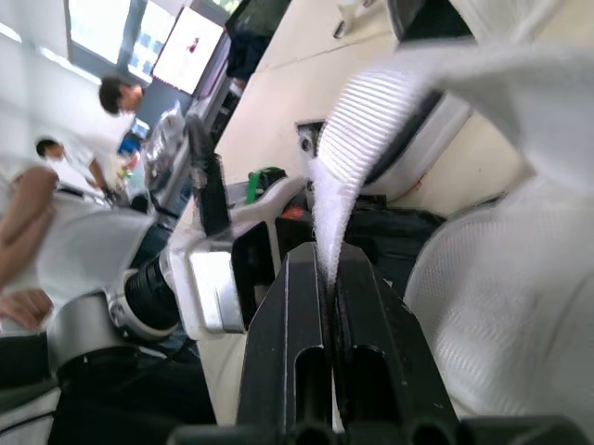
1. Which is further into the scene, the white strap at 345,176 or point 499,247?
Point 499,247 is more distant.
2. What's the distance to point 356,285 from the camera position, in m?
About 0.073 m from the camera.
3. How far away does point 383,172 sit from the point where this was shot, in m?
Depth: 0.228 m.
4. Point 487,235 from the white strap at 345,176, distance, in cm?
Best guess: 6.7 cm.
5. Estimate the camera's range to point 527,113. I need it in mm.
Roughly 87 mm.
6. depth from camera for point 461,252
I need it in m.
Roughly 0.121 m.
